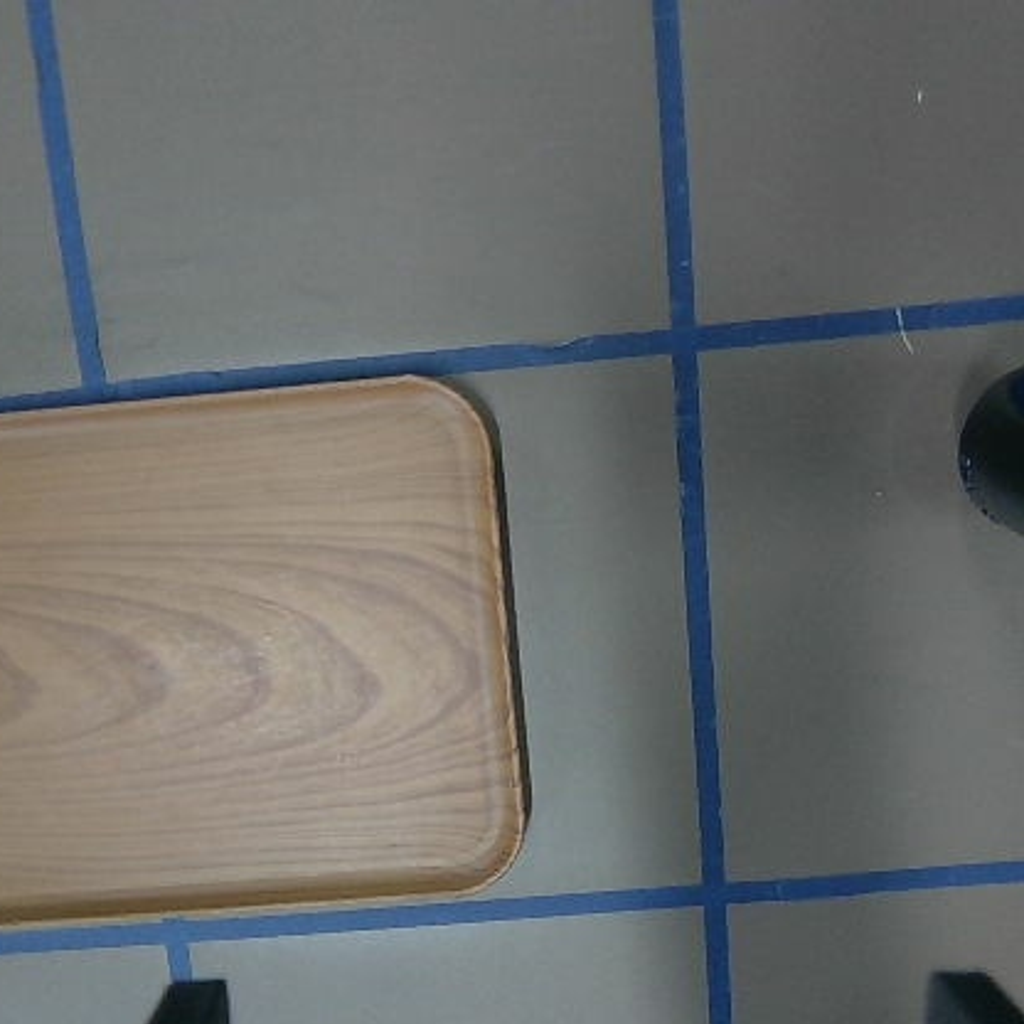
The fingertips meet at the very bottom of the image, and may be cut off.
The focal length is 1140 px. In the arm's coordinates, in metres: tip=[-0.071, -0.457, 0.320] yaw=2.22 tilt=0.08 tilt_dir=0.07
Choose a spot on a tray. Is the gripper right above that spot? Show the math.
Tray: at (144, 658)
Spot straight below the gripper: (543, 599)
Error right in the picture ≈ -0.172 m
Error up in the picture ≈ -0.025 m
Picture right, in the arm's axes = (cos(yaw), sin(yaw)) = (cos(2.22), sin(2.22)) = (-0.605, 0.797)
Picture up, in the arm's axes = (-sin(yaw), cos(yaw)) = (-0.797, -0.605)
Move = error right · picture right + error up · picture up = -0.172 · (-0.605, 0.797) + (-0.025) · (-0.797, -0.605) = (0.124, -0.122) m
New position = tip + move = (-0.071, -0.457) + (0.124, -0.122) = (0.053, -0.579) m
Distance to move = √(0.124² + (-0.122)²) = 0.174 m
Lined up (within 0.02 m)? 0.174 ≥ 0.02, so no
